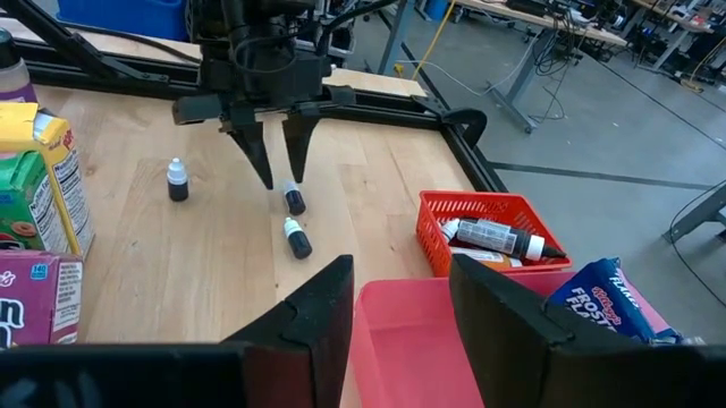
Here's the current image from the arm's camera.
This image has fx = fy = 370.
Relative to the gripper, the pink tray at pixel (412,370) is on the right.
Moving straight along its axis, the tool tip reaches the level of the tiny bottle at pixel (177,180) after 255 mm.
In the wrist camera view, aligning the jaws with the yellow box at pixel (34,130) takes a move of 220 mm left and 19 mm up.
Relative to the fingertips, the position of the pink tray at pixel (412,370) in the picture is lower.
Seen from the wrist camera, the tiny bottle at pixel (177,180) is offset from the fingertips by 198 mm left.
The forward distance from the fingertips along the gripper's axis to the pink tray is 154 mm.
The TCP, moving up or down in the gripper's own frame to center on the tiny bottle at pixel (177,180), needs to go 49 mm down.
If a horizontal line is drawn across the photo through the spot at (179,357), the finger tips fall above it.
